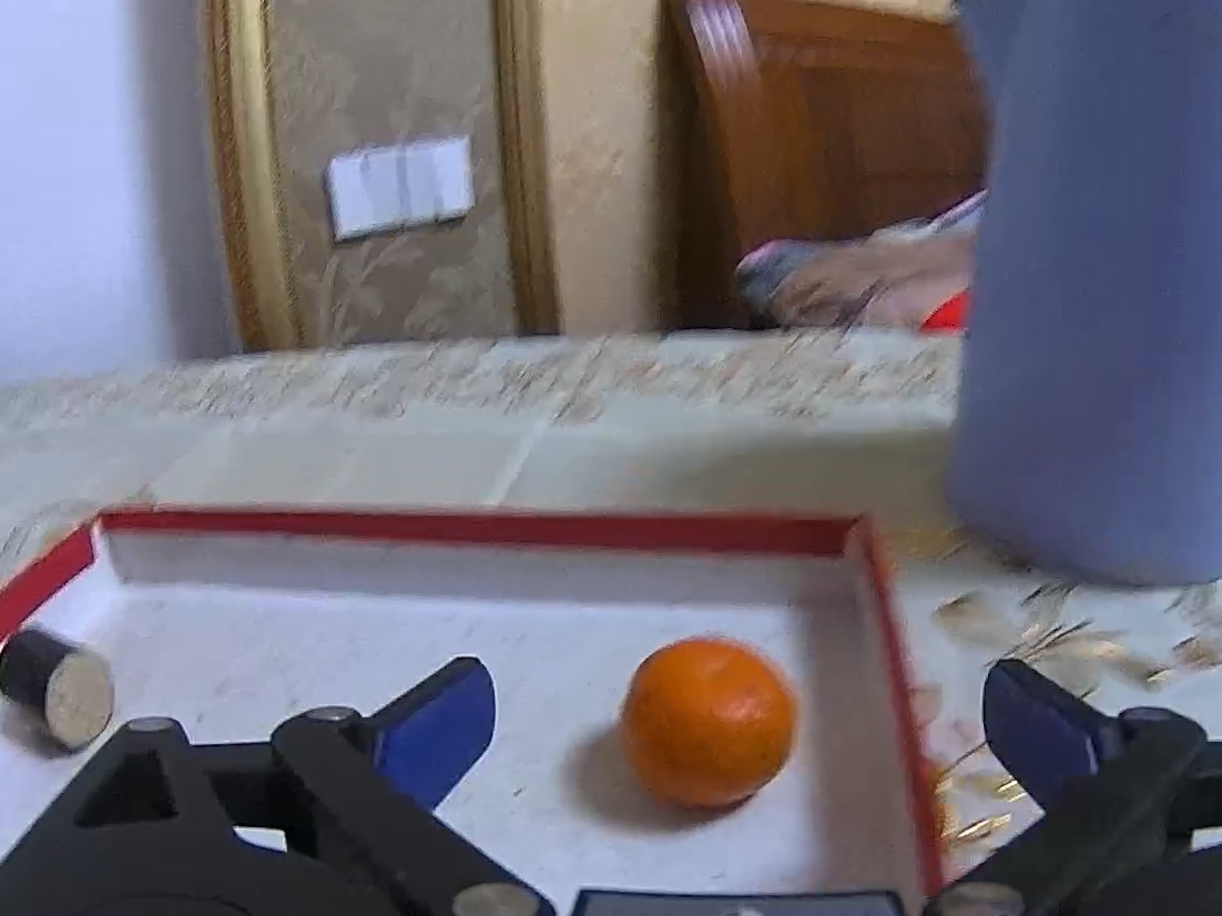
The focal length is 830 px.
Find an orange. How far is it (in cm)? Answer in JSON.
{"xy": [709, 736], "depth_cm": 18.7}
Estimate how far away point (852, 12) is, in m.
1.25
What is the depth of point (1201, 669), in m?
0.24
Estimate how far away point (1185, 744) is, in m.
0.08
